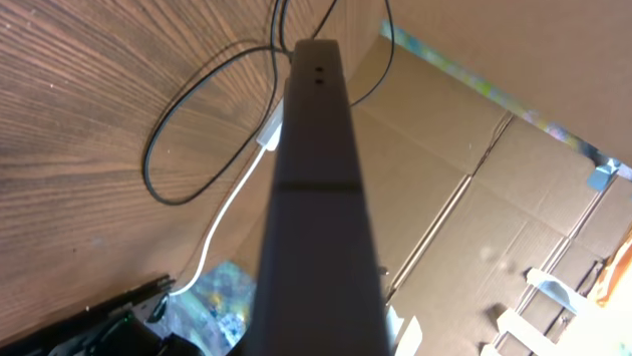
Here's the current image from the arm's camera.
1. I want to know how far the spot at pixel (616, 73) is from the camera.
~0.586 meters.
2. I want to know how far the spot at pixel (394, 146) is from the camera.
~0.948 meters.
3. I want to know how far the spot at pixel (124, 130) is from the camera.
~0.277 meters.
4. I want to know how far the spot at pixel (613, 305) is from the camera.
~0.869 meters.
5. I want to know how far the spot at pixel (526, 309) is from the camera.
~0.890 meters.
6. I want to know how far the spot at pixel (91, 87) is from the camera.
~0.225 meters.
